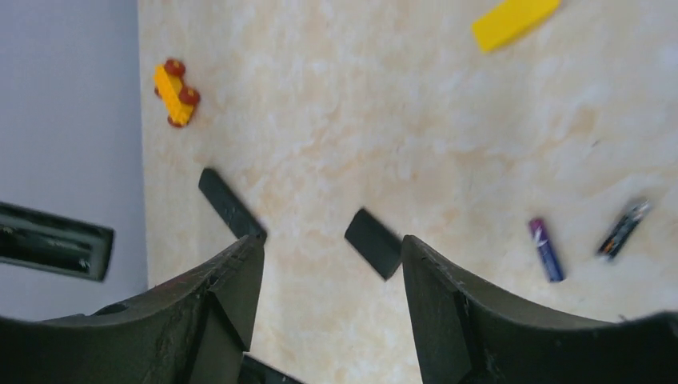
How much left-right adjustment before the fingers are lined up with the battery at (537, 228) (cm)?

14.1 to the right

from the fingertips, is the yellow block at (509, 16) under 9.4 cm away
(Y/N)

N.

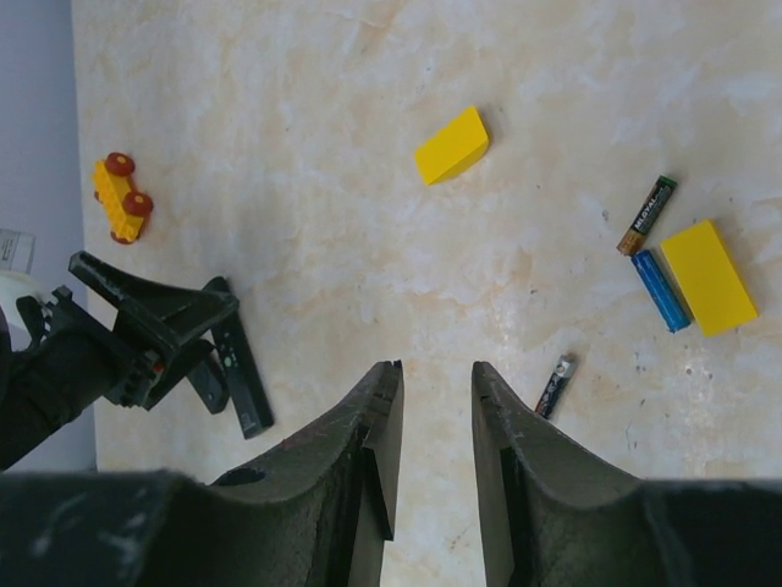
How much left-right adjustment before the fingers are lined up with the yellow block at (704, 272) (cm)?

12.3 to the right

